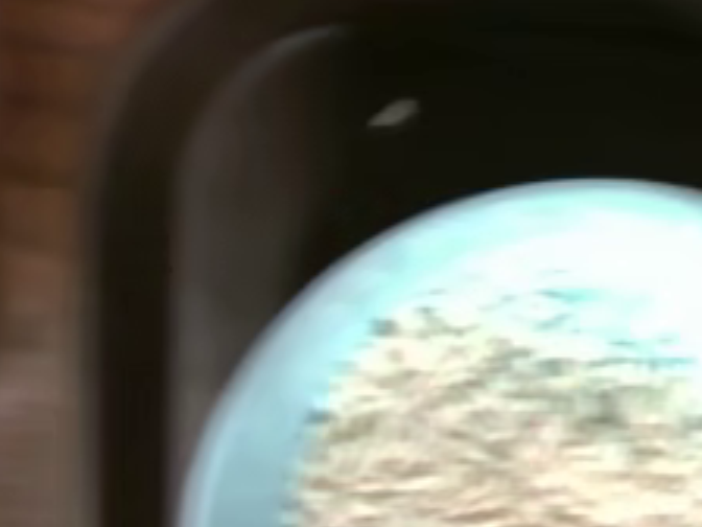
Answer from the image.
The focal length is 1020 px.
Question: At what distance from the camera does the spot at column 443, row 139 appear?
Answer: 19.1 cm

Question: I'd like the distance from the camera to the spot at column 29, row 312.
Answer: 20.2 cm

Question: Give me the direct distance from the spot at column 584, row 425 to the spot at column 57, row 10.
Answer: 12.0 cm

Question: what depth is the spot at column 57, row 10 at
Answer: 19.6 cm

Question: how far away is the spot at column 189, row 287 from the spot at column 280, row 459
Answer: 3.8 cm

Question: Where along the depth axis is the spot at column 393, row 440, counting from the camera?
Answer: 18.6 cm

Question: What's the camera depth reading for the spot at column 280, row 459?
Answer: 18.0 cm

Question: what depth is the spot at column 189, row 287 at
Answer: 19.8 cm

